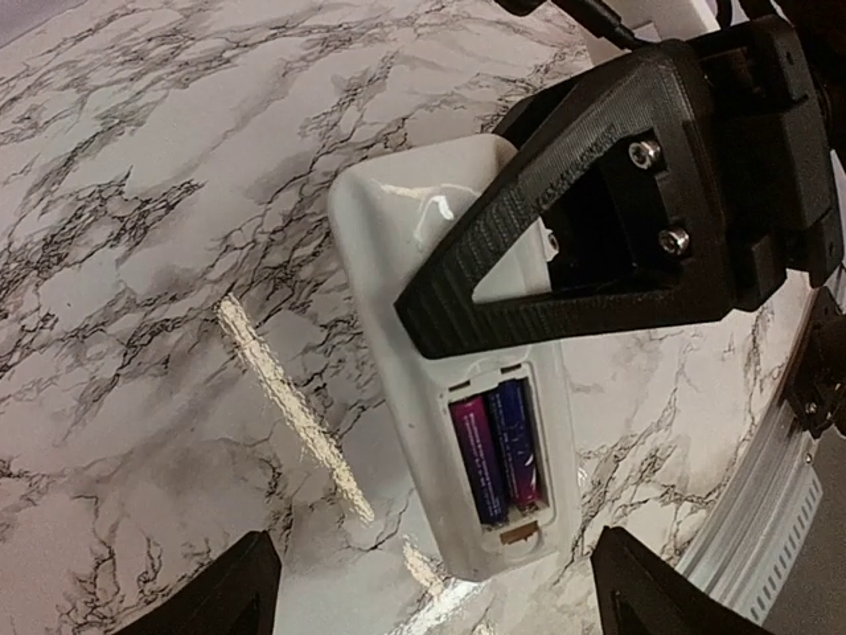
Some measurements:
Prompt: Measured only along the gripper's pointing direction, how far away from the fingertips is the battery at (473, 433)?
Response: 2.9 centimetres.

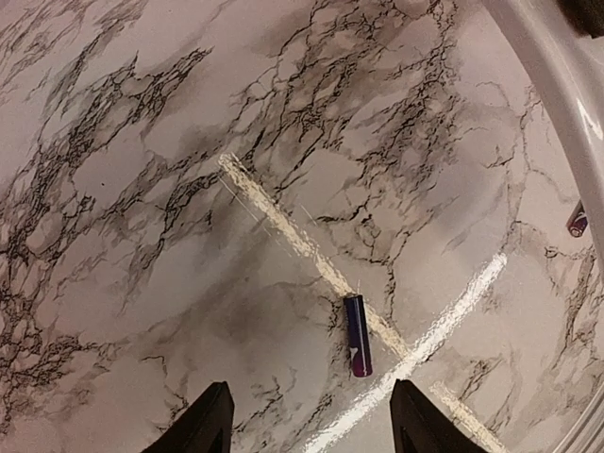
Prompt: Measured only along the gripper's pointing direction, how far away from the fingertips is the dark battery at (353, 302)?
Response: 6.5 centimetres.

